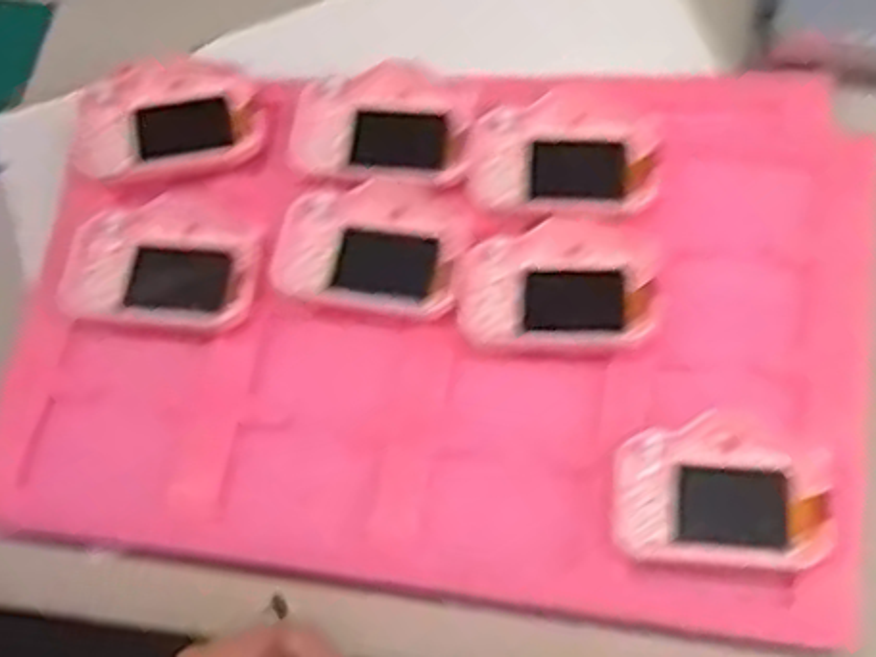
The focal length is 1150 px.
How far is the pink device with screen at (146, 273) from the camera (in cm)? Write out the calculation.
Endpoints: (68, 254), (256, 280)
Physical size ≈ 8.5 cm
Size in the image = √((256 - 68)² + (280 - 254)²) = 190 px
Depth = focal length × physical size / size in the image = 1150 × 8.5 / 190 = 51.4 cm
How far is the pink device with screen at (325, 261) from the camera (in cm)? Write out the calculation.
Endpoints: (274, 246), (468, 246)
Physical size ≈ 8.6 cm
Size in the image = 468 - 274 = 194 px
Depth = focal length × physical size / size in the image = 1150 × 8.6 / 194 = 51.0 cm
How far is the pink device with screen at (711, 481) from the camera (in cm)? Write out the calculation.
Endpoints: (613, 488), (832, 488)
Physical size ≈ 8.7 cm
Size in the image = 832 - 613 = 219 px
Depth = focal length × physical size / size in the image = 1150 × 8.7 / 219 = 45.7 cm
